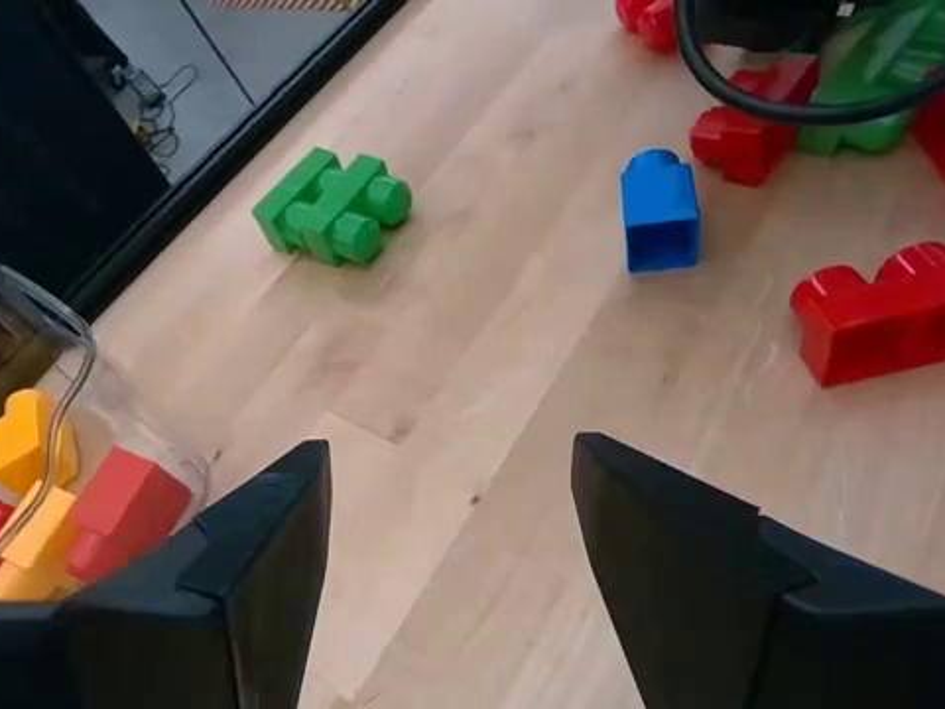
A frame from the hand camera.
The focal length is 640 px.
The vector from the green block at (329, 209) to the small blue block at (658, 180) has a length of 17.7 centimeters.
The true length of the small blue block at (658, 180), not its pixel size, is 5.9 centimeters.
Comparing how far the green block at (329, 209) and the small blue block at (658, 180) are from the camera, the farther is the green block.
